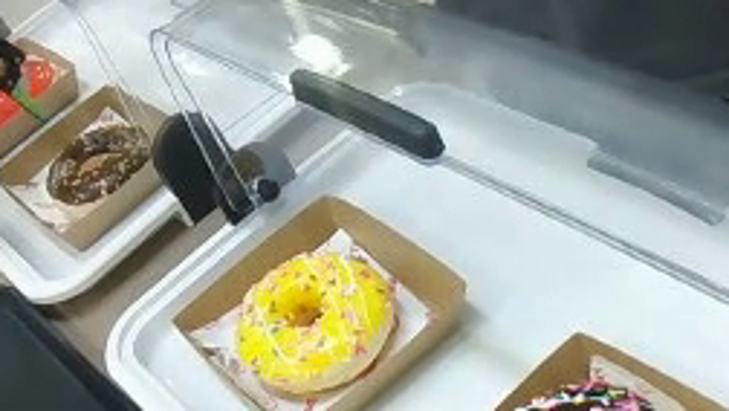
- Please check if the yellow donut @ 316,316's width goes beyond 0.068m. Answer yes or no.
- yes
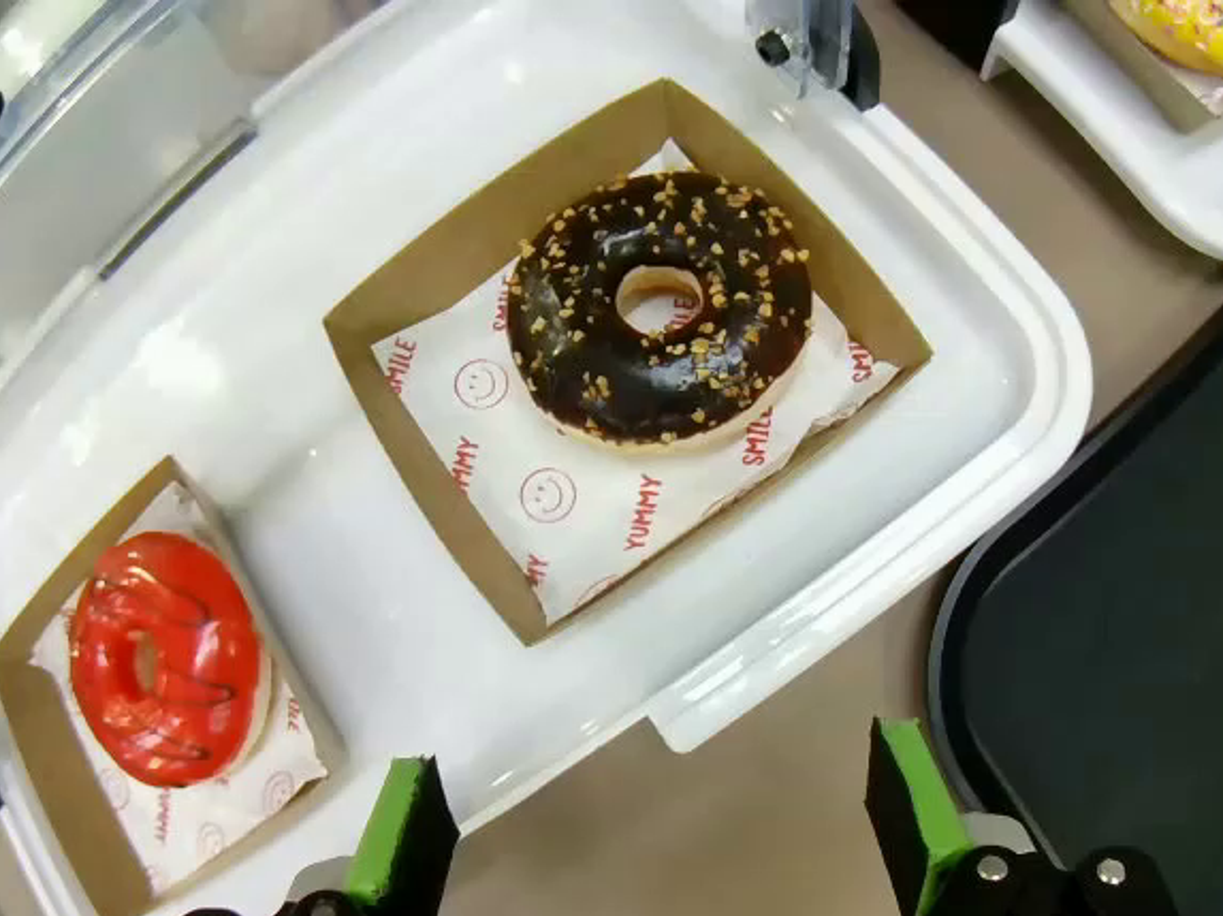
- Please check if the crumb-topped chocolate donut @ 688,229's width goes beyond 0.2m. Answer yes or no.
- no
